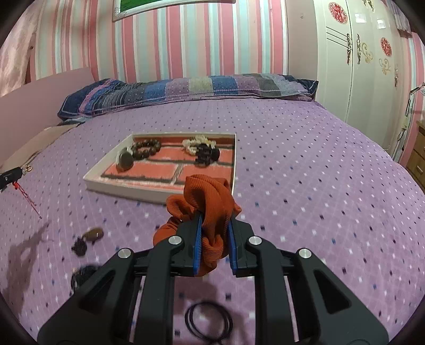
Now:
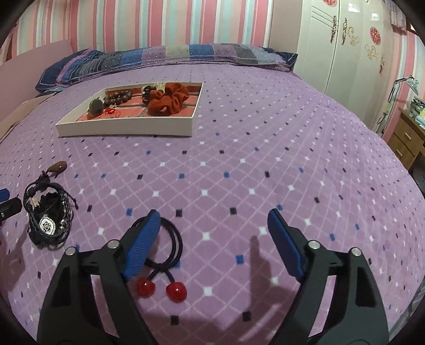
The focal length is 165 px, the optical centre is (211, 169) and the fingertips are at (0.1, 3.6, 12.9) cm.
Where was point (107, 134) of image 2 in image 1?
[143, 200]
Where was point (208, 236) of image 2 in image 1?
[253, 315]
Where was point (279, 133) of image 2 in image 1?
[313, 195]
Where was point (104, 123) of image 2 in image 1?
[139, 191]
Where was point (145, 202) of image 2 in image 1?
[196, 287]
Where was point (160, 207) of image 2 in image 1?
[211, 291]
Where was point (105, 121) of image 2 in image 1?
[140, 190]
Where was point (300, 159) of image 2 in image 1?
[333, 228]
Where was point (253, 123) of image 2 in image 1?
[289, 186]
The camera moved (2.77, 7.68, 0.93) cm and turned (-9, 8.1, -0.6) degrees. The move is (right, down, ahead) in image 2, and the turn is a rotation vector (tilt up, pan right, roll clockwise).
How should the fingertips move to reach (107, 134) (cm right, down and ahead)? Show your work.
Match in image 1: (143, 200)
Lens distortion: too large to triangulate
Estimated depth ≈ 26.1 cm
Right of the camera ≈ -19.7 cm
Down from the camera ≈ -6.5 cm
Offset = (right, down, depth) − fingertips = (-19.7, -6.5, 26.1) − (0.1, 3.6, 12.9) = (-19.8, -10.1, 13.2) cm
Is that point where the fingertips would close? no
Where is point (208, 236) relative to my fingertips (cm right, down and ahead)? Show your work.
Match in image 1: (253, 315)
Lens distortion: too large to triangulate
Estimated depth ≈ 13.9 cm
Right of the camera ≈ -0.3 cm
Down from the camera ≈ 6.0 cm
Offset = (right, down, depth) − fingertips = (-0.3, 6.0, 13.9) − (0.1, 3.6, 12.9) = (-0.4, 2.4, 1.0) cm
Is that point where the fingertips would close? no
